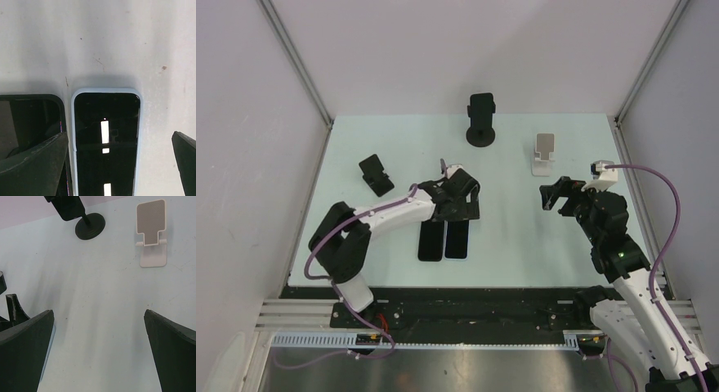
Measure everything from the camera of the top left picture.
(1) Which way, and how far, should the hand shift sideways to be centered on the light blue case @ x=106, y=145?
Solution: left by 1.5 cm
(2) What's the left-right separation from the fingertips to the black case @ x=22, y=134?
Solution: left by 10.0 cm
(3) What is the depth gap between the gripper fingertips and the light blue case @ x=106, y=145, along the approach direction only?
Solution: about 2.0 cm
